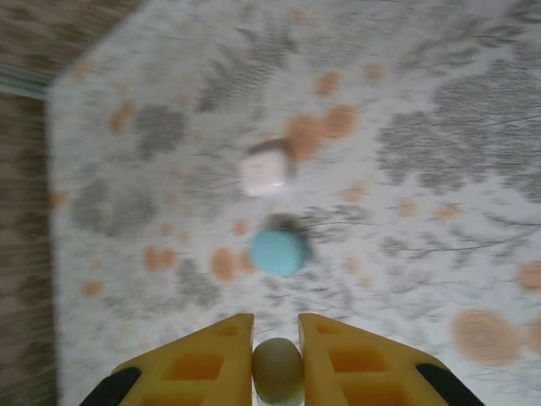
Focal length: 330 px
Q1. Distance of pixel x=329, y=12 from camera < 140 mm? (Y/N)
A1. N.

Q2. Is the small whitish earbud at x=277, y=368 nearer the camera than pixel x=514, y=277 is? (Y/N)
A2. Y.

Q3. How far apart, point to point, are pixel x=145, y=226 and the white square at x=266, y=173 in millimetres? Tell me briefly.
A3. My estimate is 251 mm.

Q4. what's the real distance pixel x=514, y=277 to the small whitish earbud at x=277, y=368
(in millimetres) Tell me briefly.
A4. Close to 212 mm.

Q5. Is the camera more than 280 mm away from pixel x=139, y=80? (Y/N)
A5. Y.

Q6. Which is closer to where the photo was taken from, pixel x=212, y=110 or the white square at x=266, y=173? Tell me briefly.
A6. Looks like the white square at x=266, y=173.

